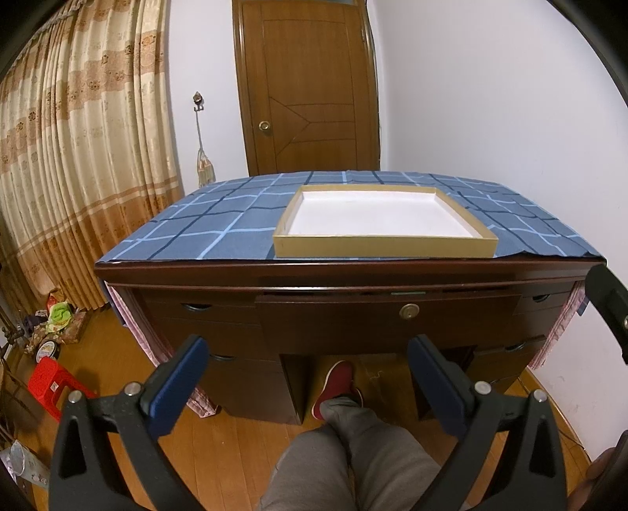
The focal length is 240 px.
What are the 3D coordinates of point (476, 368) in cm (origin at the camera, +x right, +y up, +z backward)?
(41.5, -24.5, -44.3)

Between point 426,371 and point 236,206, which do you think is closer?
point 426,371

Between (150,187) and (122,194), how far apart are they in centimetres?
22.3

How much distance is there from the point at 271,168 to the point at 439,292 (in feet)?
4.533

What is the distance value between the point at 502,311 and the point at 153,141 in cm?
158.5

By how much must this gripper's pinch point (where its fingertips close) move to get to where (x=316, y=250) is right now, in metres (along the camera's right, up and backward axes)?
(0.012, 0.055, -0.155)

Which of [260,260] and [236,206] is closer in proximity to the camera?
[260,260]

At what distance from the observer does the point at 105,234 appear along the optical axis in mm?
1148

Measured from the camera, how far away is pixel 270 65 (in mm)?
1057

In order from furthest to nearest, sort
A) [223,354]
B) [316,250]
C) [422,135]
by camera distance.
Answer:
[422,135] > [223,354] > [316,250]

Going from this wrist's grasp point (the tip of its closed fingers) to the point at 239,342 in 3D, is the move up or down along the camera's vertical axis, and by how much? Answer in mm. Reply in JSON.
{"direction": "down", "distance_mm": 116}

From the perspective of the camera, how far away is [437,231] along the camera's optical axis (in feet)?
1.149

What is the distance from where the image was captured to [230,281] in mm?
318

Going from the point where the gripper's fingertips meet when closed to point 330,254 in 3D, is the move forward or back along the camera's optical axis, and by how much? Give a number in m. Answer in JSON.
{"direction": "forward", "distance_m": 0.156}

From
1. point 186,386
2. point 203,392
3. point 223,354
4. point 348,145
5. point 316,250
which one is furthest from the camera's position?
point 348,145

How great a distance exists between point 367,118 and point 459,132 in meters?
0.728

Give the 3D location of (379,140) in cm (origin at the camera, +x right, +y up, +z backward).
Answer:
(50.5, 89.1, -145.8)

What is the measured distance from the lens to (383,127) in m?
1.396

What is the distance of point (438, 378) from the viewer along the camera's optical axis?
79 millimetres

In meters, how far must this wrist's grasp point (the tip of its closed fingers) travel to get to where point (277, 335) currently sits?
0.249

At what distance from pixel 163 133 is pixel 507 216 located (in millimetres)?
1591

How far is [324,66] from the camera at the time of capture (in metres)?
1.118

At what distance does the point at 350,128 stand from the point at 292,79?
50.2 cm

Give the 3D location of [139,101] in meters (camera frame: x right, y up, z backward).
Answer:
(-0.933, 0.926, -0.848)

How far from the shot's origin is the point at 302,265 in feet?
0.945

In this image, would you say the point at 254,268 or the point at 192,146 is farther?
the point at 192,146

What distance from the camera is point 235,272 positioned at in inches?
12.13
